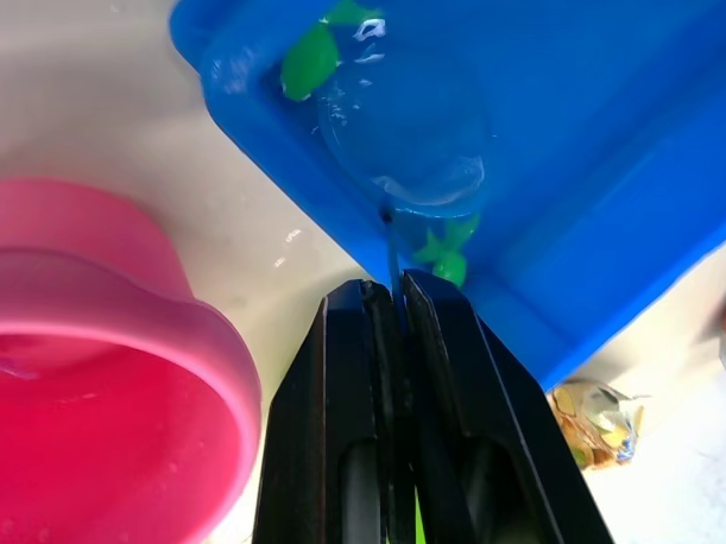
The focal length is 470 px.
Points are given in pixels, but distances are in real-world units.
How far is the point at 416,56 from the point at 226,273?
11.2 centimetres

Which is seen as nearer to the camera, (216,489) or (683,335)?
(216,489)

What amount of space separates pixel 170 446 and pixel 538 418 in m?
0.12

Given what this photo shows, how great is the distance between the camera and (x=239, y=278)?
19.8cm

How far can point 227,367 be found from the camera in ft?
0.34

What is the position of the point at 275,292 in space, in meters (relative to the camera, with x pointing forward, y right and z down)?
(0.210, -0.040, 0.009)

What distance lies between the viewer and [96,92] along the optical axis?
13.6cm

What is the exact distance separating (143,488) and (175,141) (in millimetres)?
110

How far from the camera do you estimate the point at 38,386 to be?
15.8 centimetres

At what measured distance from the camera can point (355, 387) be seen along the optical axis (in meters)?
0.06

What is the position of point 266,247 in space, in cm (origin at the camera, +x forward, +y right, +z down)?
(19.2, -4.0, -1.0)

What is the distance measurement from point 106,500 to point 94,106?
0.12 meters

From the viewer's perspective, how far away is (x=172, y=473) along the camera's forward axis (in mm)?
138

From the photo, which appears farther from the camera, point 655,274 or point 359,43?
point 655,274

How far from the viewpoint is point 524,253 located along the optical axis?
0.724 feet

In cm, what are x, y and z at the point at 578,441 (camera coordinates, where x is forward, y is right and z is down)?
(36.6, 16.9, 13.3)

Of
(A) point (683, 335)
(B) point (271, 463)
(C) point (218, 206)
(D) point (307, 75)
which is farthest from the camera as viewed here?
(A) point (683, 335)

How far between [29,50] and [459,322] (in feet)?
0.45

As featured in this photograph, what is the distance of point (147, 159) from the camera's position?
0.499 feet

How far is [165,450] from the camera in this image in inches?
5.66

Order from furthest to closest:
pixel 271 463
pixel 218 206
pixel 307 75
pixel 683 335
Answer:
pixel 683 335 > pixel 218 206 > pixel 307 75 > pixel 271 463
